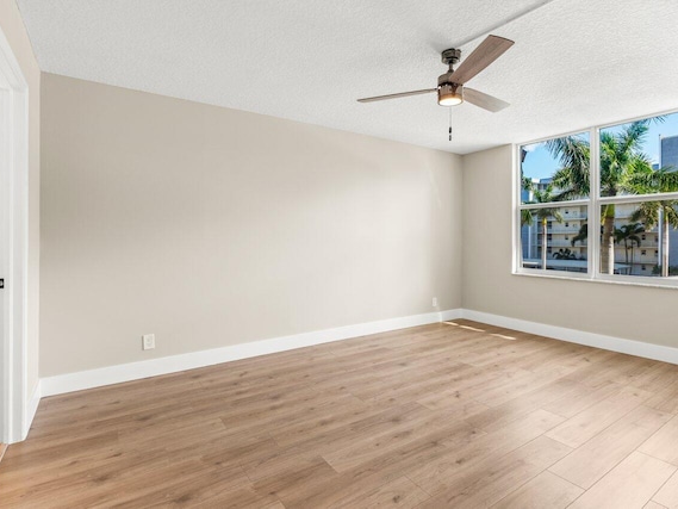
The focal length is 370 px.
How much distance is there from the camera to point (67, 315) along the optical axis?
3048 mm

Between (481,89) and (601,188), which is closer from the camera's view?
(481,89)

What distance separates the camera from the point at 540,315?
4.64 meters

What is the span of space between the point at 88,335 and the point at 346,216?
2792 mm

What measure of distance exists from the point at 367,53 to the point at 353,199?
2.07 metres

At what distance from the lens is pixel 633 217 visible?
3.90m

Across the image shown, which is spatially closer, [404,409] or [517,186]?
[404,409]

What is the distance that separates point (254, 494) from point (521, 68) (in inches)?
130

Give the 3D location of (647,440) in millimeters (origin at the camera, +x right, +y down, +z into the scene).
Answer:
(1877, 1130, 2168)

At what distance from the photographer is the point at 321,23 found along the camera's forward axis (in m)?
2.30

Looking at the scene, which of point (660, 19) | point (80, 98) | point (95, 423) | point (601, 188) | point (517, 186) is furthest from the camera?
point (517, 186)

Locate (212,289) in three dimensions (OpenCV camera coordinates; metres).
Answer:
(-1.23, 0.34, 3.65)

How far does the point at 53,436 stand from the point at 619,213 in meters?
5.40

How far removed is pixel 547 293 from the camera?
15.0 ft

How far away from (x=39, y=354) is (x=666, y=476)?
4.17 meters

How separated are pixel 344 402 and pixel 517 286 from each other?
3.26m

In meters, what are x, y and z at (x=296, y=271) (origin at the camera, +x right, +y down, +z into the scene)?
(-0.47, 0.19, 4.16)

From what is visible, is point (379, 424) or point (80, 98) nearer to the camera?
point (379, 424)

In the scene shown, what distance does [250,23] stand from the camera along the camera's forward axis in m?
2.32

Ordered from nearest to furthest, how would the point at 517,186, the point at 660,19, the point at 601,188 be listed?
1. the point at 660,19
2. the point at 601,188
3. the point at 517,186

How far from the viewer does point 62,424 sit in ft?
8.22

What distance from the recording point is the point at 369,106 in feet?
12.1

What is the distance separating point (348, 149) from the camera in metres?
4.52
